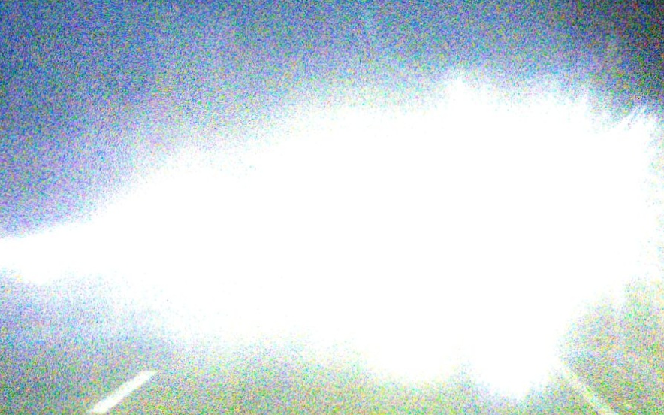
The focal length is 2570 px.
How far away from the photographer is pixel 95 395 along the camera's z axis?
1860 cm

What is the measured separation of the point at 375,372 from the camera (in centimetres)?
1997

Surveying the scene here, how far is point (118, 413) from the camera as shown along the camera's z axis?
16952 mm

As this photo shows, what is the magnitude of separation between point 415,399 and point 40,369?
13.4 ft

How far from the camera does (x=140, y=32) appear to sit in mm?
62554

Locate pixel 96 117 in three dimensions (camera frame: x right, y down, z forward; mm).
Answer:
(-5709, -2152, 62480)

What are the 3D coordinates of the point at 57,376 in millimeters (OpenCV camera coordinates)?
(-2175, 1325, 20426)

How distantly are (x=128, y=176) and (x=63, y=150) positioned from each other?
1664 mm

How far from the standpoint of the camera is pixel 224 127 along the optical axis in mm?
62763

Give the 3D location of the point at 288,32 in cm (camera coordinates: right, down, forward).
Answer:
(-104, -421, 6248)

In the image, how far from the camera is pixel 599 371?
69.1 feet

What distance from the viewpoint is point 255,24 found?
62.7 metres

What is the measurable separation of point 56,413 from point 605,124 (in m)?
4.60

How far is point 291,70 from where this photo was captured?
62.6 m

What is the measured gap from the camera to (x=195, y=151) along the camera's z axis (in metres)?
62.7

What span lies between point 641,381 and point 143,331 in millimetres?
44333

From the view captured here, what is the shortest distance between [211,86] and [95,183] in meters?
3.65
